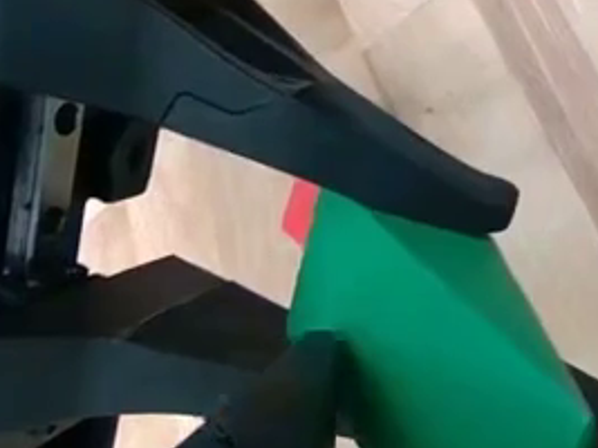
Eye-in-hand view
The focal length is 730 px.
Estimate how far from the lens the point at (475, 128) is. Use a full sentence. Looking through the camera, the point at (475, 128) is about 0.255 m away.
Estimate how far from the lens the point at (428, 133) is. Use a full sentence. Looking through the camera, the point at (428, 133) is about 0.266 m away.
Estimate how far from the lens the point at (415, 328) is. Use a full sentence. Looking through the camera, the point at (415, 328) is about 0.090 m away.
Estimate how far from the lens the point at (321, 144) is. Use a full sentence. Looking through the camera, the point at (321, 144) is about 0.104 m away.
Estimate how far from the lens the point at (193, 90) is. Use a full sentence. Looking through the camera, the point at (193, 90) is about 0.107 m away.
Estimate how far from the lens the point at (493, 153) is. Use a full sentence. Looking through the camera, the point at (493, 153) is about 0.248 m away.
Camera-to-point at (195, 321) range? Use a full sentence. The point at (195, 321) lies at roughly 0.135 m from the camera.
